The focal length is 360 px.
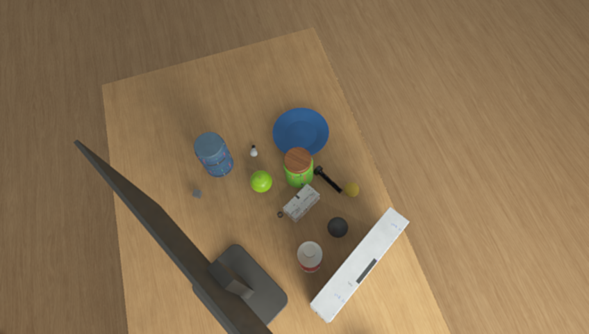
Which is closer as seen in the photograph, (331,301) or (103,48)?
(331,301)

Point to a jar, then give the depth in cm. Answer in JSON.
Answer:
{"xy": [298, 167], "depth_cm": 96.0}

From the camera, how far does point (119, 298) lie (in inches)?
66.18

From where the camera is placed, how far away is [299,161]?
96.8 cm

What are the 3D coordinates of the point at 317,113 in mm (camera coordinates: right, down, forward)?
(73, -170, 1138)

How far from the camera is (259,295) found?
93.6cm

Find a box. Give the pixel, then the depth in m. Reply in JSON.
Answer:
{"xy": [358, 265], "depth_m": 0.769}

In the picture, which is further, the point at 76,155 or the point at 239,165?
the point at 76,155

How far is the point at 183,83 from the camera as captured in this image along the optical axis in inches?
48.63

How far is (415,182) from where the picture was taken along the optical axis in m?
1.84

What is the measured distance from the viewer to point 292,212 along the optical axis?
3.242 ft

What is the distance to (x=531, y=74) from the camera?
2.07 m

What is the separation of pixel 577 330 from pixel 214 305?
1755mm

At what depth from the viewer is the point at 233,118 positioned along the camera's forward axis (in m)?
1.17

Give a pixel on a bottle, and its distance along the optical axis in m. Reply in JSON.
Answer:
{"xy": [310, 256], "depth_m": 0.832}

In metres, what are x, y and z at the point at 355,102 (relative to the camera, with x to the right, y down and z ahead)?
(0.346, -0.366, 2.053)

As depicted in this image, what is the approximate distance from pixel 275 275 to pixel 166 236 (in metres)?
0.44

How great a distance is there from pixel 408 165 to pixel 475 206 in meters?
0.37

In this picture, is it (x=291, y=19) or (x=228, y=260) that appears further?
(x=291, y=19)

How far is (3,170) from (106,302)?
1.00 metres
